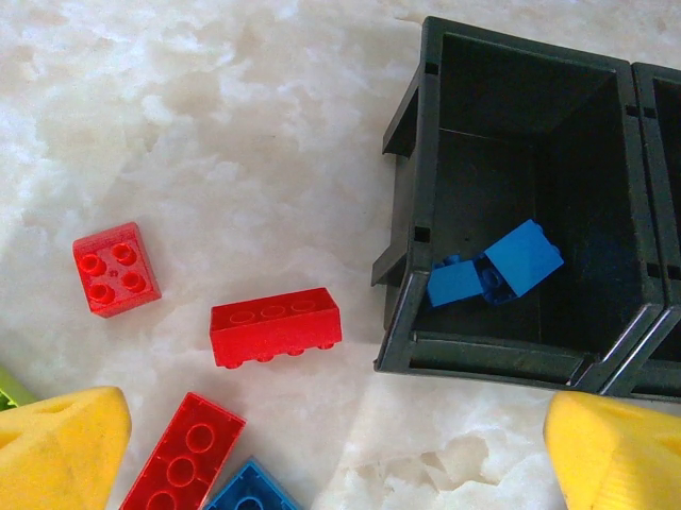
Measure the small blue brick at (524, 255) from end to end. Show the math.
True size ~ 3.2 cm
Edges: (507, 233), (542, 279)
Size in the image = sqrt((542 - 507)**2 + (279 - 233)**2) = 58 px
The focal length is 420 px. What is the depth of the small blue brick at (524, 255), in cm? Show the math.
Depth = focal length * true size / size in the image = 420 * 3.2 / 58 = 23.2 cm
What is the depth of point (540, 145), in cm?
28.9
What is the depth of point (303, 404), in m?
0.228
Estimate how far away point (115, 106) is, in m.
0.263
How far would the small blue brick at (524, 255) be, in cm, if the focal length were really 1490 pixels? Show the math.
Depth = focal length * true size / size in the image = 1490 * 3.2 / 58 = 82.2 cm
